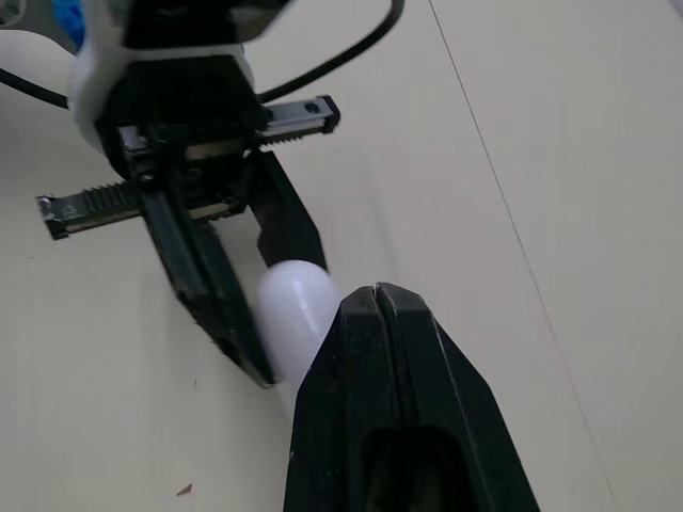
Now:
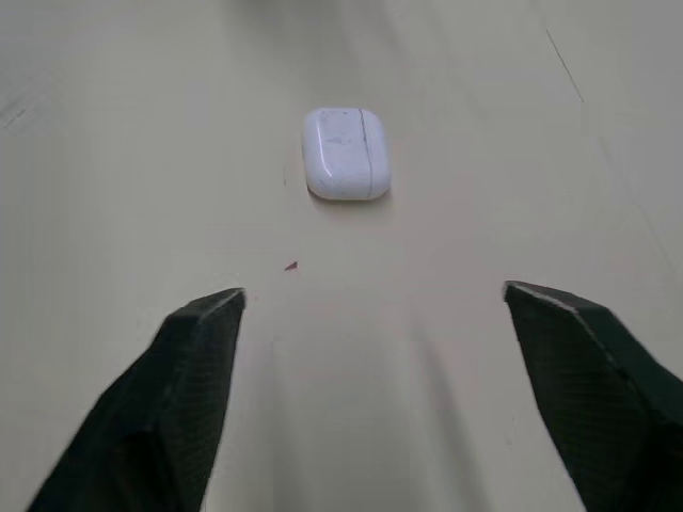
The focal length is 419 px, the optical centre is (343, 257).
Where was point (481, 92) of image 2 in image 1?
[420, 273]
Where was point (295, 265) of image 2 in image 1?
[189, 488]
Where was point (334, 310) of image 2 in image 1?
out of view
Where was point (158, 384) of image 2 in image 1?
on the gripper
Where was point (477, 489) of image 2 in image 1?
out of view
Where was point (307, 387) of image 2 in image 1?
out of view
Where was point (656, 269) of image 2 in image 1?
[591, 481]
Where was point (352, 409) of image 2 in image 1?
out of view
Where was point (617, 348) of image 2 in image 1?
on the gripper
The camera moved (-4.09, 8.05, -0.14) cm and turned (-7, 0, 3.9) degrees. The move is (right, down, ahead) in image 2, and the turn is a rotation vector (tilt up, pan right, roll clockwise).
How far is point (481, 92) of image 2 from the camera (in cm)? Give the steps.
In image 1: (420, 273)
Lens distortion: small
Corrected for the turn = (420, 273) rotated by (7, 0, -3.9) degrees = (419, 216)
Shift in y = 216 − 92 = 124 px
Pixels from centre = 216 − 257 = -41 px
Depth = (focal length × move down − pixels from centre × move ahead) / shift = (419 × 8.05 − (-41) × (-0.14)) / 124 = (3372.95 − 5.74) / 124 = 3367.21 / 124 = 27.2 cm
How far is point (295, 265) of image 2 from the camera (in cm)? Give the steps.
In image 1: (189, 488)
Lens distortion: small
Corrected for the turn = (189, 488) rotated by (7, 0, -3.9) degrees = (211, 434)
Shift in y = 434 − 265 = 169 px
Pixels from centre = 434 − 257 = 177 px
Depth = (focal length × move down − pixels from centre × move ahead) / shift = (419 × 8.05 − 177 × (-0.14)) / 169 = (3372.95 − (-24.78)) / 169 = 3397.73 / 169 = 20.1 cm
